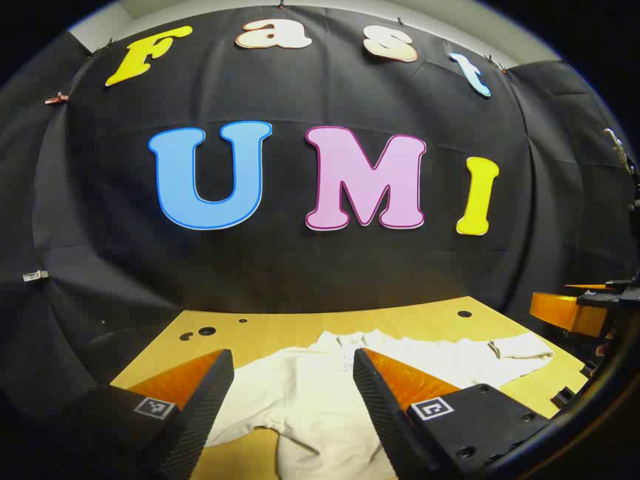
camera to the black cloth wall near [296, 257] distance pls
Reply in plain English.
The range from the camera to the black cloth wall near [296, 257] is 64.3 centimetres.
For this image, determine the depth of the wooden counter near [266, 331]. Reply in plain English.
From where the picture was taken, the wooden counter near [266, 331] is about 61.0 centimetres away.
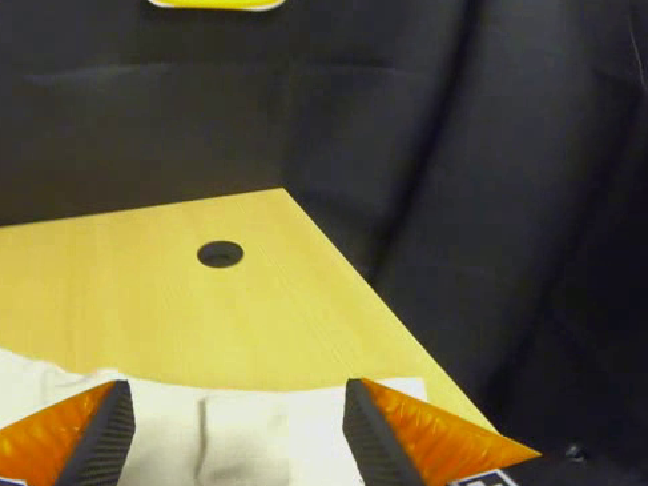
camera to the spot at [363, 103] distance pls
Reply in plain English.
The range from the camera to the spot at [363, 103] is 57.3 centimetres.
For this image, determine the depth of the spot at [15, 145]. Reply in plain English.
From where the picture was taken, the spot at [15, 145] is about 38.0 centimetres away.
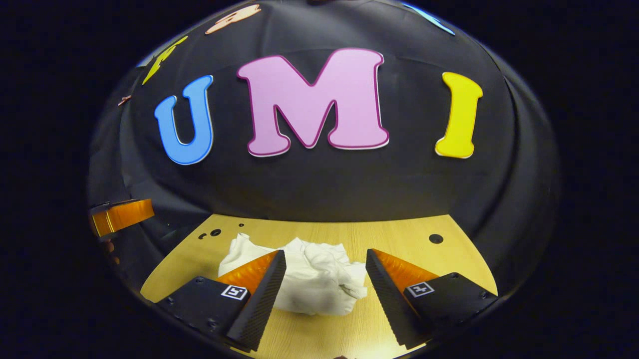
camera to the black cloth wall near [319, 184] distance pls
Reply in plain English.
The range from the camera to the black cloth wall near [319, 184] is 45.7 centimetres.
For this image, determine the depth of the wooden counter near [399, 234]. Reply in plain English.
From where the picture was taken, the wooden counter near [399, 234] is about 47.5 centimetres away.
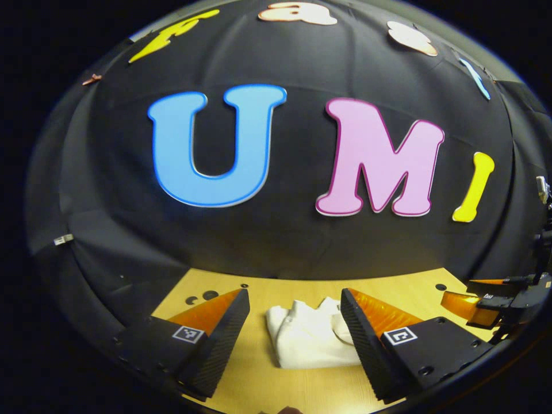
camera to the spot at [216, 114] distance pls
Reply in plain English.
The range from the camera to the spot at [216, 114] is 33.6 centimetres.
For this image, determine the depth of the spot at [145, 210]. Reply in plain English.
From where the picture was taken, the spot at [145, 210] is about 44.9 centimetres away.
